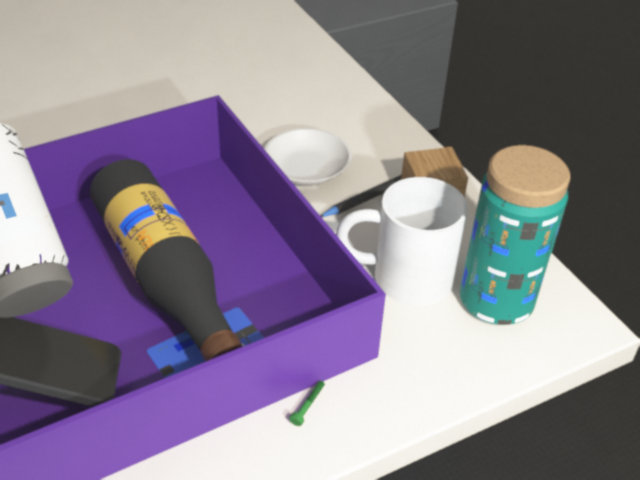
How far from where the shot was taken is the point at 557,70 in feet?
8.273

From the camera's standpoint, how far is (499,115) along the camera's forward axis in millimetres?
2340

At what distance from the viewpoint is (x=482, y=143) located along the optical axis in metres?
2.242

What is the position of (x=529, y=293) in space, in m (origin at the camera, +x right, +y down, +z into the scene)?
(0.170, 0.043, 0.685)

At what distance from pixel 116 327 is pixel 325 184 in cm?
26.1

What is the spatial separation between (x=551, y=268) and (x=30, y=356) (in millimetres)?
451

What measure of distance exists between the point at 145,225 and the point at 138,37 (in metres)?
0.423

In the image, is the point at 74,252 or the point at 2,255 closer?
the point at 2,255

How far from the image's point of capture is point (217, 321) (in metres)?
0.645

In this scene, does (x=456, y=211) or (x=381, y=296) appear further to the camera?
(x=456, y=211)

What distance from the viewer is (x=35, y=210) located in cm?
61.9

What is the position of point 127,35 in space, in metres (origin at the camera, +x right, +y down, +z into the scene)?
(-0.238, -0.253, 1.043)

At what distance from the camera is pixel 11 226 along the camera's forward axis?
1.971 feet

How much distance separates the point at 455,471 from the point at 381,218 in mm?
943

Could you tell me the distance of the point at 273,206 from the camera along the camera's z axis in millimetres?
773

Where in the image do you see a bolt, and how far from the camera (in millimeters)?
(299, 415), 627 millimeters

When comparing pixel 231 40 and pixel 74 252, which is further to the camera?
pixel 231 40

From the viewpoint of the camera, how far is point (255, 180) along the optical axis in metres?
0.794

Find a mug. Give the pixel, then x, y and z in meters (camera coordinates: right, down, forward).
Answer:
(409, 250), at (0.073, 0.009, 0.685)
